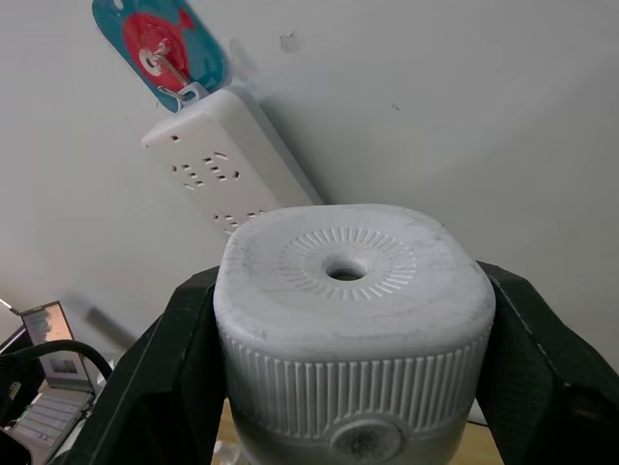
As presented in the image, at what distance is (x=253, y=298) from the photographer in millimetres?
68

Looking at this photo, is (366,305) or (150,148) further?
(150,148)

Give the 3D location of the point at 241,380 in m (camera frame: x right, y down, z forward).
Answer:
(-0.012, 0.027, 0.068)

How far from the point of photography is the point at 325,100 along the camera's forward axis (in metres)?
0.236

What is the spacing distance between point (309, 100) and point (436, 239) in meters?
0.176

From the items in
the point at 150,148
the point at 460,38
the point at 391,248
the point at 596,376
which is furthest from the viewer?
the point at 150,148

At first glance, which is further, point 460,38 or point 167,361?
point 460,38

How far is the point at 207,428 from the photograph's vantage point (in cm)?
7.1

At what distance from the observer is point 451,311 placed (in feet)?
0.215

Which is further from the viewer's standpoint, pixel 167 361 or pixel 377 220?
pixel 377 220

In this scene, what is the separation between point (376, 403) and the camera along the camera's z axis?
0.063 metres

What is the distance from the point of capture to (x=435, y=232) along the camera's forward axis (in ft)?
0.302

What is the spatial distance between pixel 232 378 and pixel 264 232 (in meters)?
0.037

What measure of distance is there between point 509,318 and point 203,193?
0.231 meters

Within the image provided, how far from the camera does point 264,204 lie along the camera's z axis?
0.252 meters

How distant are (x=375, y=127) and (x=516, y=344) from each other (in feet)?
0.615

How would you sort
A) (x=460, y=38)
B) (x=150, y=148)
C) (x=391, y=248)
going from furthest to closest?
1. (x=150, y=148)
2. (x=460, y=38)
3. (x=391, y=248)

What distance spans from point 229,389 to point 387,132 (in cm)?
19.4

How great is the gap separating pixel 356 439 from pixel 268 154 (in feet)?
0.627

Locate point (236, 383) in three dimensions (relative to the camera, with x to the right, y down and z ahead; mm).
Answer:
(-13, 28, 70)

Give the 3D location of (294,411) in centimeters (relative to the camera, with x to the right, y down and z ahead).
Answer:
(-0.3, 3.1, 6.5)

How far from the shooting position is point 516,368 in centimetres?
6.6

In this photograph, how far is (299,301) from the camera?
6.8 cm
